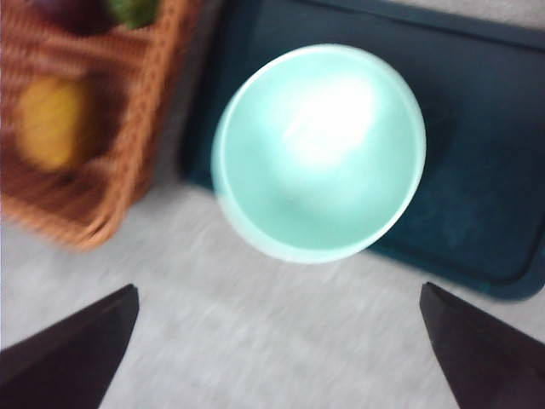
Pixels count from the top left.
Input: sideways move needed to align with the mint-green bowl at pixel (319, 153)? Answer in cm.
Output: 2.8 cm right
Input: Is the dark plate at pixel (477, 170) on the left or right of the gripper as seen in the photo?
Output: right
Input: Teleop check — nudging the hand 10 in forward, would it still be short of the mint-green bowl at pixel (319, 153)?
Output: no
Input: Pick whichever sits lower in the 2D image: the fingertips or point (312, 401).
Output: point (312, 401)
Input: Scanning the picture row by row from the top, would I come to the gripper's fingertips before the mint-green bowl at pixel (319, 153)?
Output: no
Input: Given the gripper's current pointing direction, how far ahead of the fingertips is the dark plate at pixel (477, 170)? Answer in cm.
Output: 13.3 cm
